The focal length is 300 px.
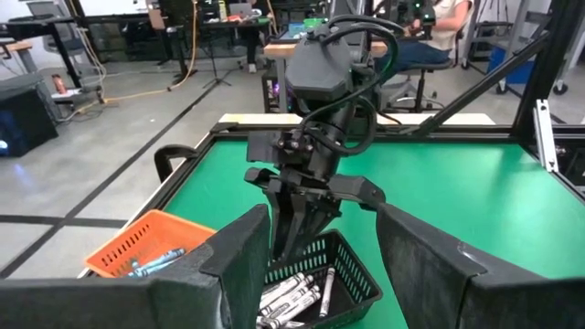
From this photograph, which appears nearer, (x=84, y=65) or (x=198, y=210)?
(x=198, y=210)

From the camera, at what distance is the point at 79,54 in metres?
3.63

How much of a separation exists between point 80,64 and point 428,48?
13.320ft

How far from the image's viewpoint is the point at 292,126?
30.84 inches

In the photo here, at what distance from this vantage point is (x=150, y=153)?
240.6 cm

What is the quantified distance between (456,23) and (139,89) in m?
3.70

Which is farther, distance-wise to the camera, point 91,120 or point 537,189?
point 91,120

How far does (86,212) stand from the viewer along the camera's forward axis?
1767 millimetres

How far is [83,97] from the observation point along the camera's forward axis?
3413mm

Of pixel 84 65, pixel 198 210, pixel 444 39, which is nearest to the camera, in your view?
pixel 198 210

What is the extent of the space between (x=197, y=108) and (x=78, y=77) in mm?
1614

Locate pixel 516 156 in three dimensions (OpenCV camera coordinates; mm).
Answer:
(481, -22, 635)

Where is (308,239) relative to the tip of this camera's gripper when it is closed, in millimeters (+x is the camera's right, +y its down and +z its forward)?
(5, 61, 214)

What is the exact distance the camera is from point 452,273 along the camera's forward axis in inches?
2.44

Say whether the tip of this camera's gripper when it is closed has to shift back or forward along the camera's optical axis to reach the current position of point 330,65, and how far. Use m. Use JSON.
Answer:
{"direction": "forward", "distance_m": 0.179}

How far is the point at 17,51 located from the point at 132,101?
1131mm

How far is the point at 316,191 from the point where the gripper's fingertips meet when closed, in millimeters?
198

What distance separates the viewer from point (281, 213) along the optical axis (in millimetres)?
332

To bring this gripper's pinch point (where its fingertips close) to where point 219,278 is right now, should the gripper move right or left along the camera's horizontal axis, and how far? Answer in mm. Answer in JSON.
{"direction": "left", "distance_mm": 25}

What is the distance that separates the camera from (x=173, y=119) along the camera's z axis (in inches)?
118.76

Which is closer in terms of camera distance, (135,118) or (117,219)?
(117,219)

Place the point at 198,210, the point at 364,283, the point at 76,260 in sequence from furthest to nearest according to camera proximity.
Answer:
the point at 76,260, the point at 198,210, the point at 364,283

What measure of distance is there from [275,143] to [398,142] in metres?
0.49

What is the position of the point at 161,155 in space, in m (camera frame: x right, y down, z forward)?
(-0.293, -0.024, 0.646)

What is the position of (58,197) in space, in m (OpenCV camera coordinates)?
(-1.537, 0.201, 1.904)

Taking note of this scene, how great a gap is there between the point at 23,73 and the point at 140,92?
1.20m

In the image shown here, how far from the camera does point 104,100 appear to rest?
3595mm
